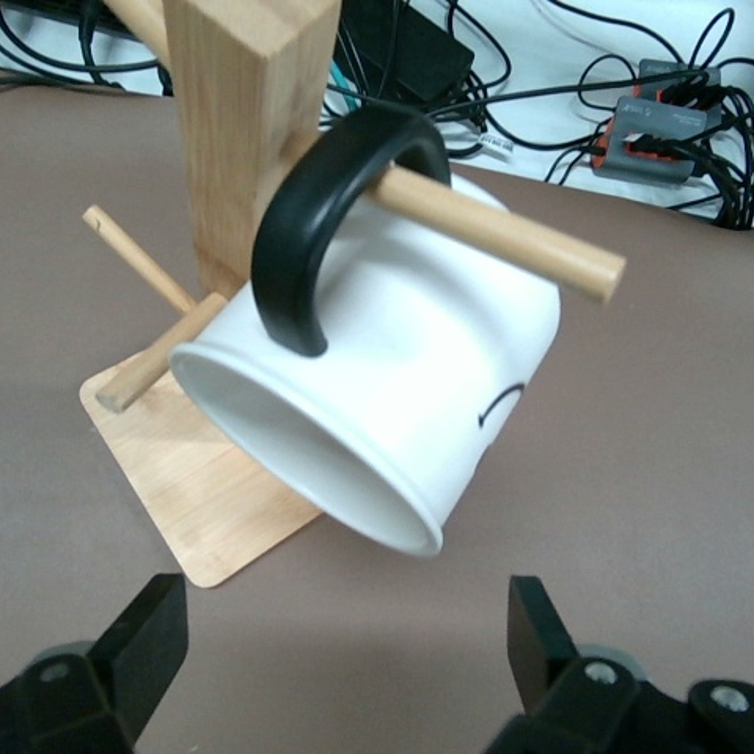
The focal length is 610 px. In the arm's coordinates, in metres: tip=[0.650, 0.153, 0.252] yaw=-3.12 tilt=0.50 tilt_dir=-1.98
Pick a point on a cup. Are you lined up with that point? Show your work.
Cup: pixel (398, 393)
Going straight down, the gripper lands at: (288, 614)
Offset right in the image ≈ 0.007 m
Offset up in the image ≈ 0.050 m
Image right, in the arm's axes = (cos(yaw), sin(yaw)) = (cos(-3.12), sin(-3.12)) = (-1.000, -0.022)
Image up, in the arm's axes = (-sin(yaw), cos(yaw)) = (0.022, -1.000)
Move = offset right × image right + offset up × image up = 0.007 × (-1.000, -0.022) + 0.050 × (0.022, -1.000) = (-0.006, -0.050) m
New position = tip + move = (0.650, 0.153) + (-0.006, -0.050) = (0.644, 0.103) m
Length of the move = √((-0.006)² + (-0.050)²) = 0.050 m
Lined up (within 0.02 m)? 0.050 ≥ 0.02, so no
